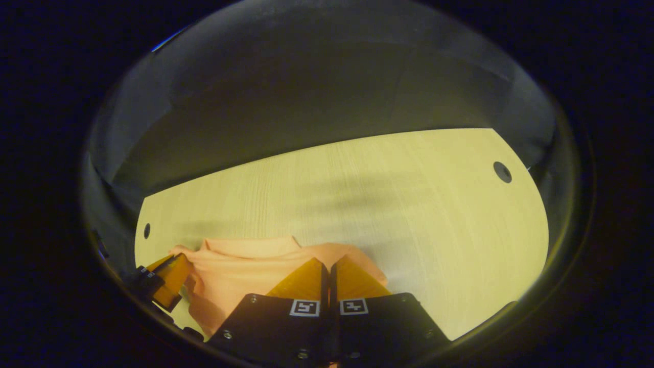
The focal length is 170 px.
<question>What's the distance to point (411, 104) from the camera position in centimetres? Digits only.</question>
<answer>23.1</answer>
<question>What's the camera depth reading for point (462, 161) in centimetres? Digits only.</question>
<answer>26.2</answer>
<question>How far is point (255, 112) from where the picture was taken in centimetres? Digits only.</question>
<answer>22.0</answer>
